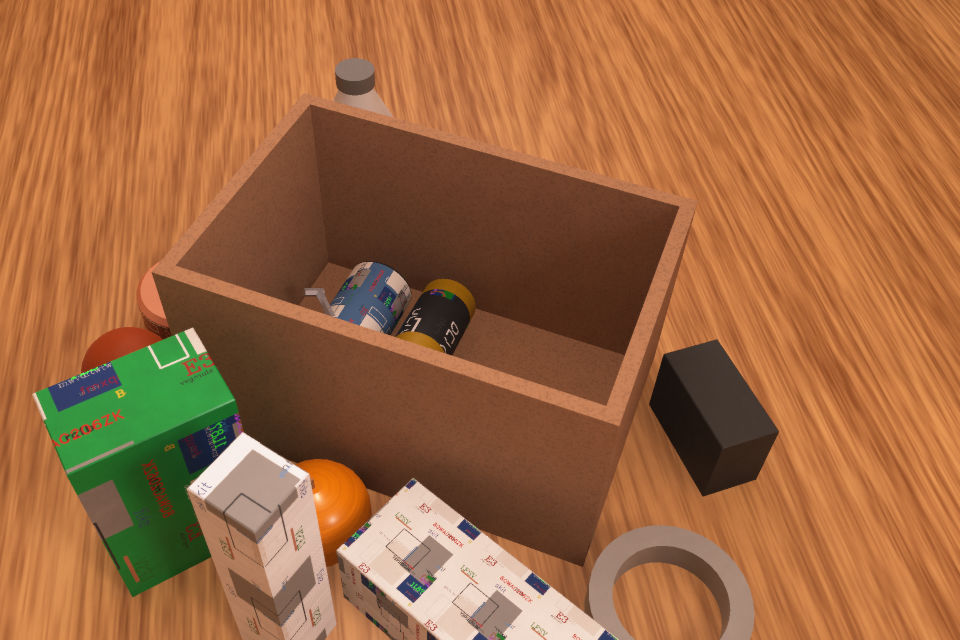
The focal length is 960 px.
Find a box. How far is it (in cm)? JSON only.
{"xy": [265, 542], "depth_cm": 47.9}
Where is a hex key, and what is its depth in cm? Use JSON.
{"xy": [321, 298], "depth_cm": 73.5}
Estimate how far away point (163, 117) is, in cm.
96.3
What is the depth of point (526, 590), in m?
0.577
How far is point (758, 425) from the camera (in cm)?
66.6
